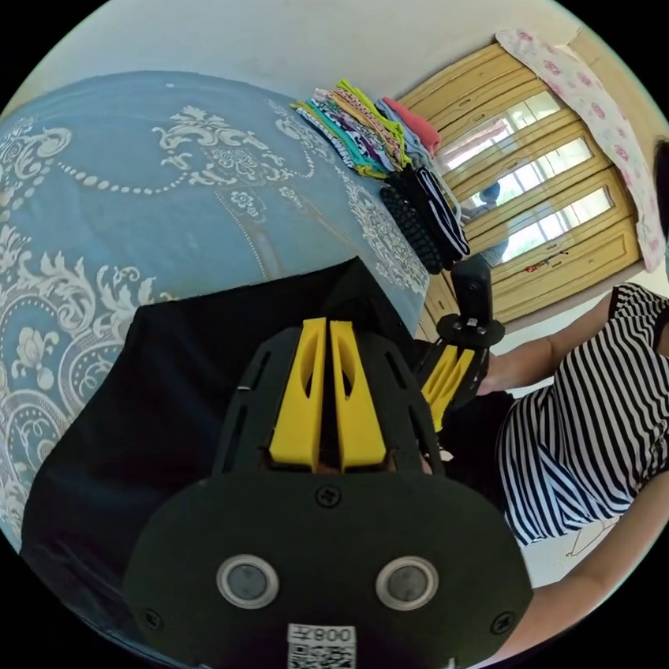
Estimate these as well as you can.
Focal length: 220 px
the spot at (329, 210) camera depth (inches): 20
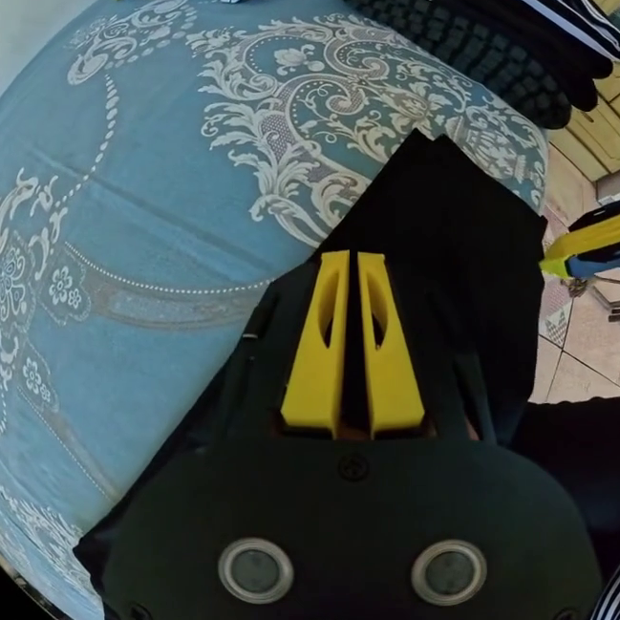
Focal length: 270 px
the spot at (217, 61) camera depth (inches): 10
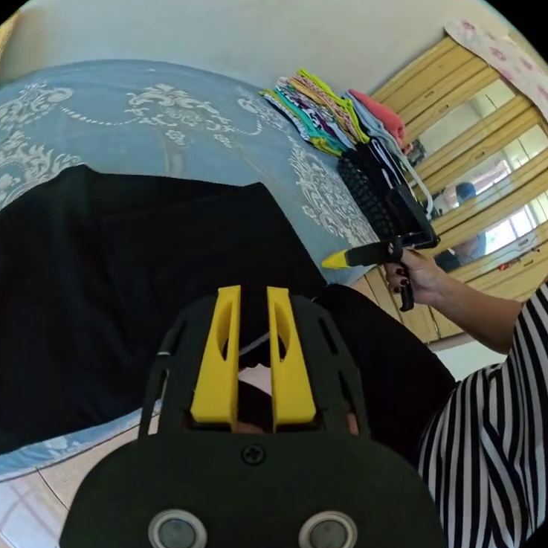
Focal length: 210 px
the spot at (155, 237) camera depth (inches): 10
